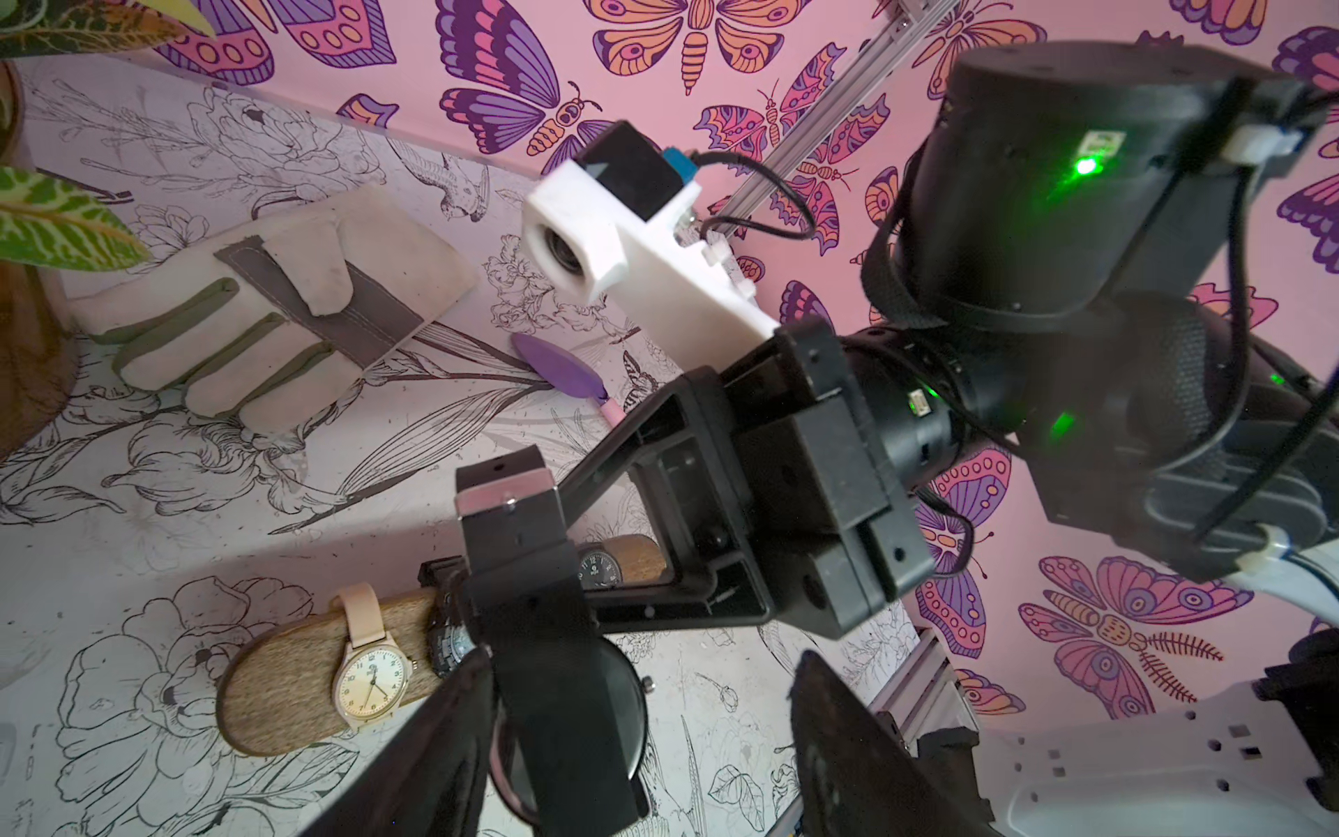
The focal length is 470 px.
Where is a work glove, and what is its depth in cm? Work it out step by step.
Pixel: (262, 318)
Edges: (243, 224), (327, 404)
Size in pixels = sqrt((327 - 243)^2 + (404 - 224)^2) = 199 px
Physical size ≈ 14.9 cm
Depth = focal length * physical size / size in pixels = 470 * 14.9 / 199 = 35.2 cm
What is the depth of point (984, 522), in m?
0.663
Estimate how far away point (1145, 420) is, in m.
0.137
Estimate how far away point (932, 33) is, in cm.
65.6
